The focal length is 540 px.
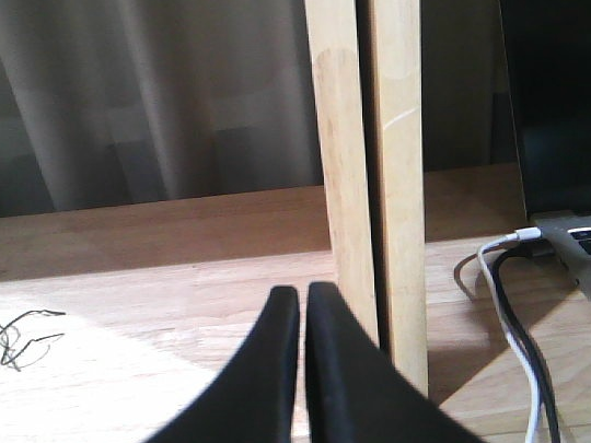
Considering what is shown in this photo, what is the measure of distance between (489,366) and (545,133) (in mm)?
206

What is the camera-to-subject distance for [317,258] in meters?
0.44

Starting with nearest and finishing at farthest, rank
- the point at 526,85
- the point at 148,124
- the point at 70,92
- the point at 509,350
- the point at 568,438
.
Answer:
the point at 568,438 < the point at 509,350 < the point at 526,85 < the point at 70,92 < the point at 148,124

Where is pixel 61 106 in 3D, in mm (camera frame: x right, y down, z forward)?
(-252, -124, 585)

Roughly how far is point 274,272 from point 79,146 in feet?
1.07

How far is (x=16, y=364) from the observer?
37.8cm

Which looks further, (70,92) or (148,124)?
(148,124)

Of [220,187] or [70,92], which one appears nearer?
[70,92]

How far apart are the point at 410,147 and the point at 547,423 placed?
17.6 centimetres

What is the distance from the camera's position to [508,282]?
388mm

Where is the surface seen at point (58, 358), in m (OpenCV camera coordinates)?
(-0.160, 0.092, 0.378)

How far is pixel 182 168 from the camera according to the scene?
0.64 meters

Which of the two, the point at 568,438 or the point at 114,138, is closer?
the point at 568,438

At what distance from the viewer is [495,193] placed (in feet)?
1.65

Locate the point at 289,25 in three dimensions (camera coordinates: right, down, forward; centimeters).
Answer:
(-0.7, -20.9, 56.7)

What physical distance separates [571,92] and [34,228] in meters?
0.51

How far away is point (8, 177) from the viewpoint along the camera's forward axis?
0.66 metres

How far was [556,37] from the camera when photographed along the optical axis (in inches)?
16.67

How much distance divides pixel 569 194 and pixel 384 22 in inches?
11.88

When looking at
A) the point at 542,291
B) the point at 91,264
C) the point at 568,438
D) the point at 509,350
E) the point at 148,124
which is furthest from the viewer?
the point at 148,124

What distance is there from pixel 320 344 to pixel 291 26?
1.727ft

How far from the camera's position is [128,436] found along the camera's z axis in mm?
315

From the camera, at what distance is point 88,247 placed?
0.51m
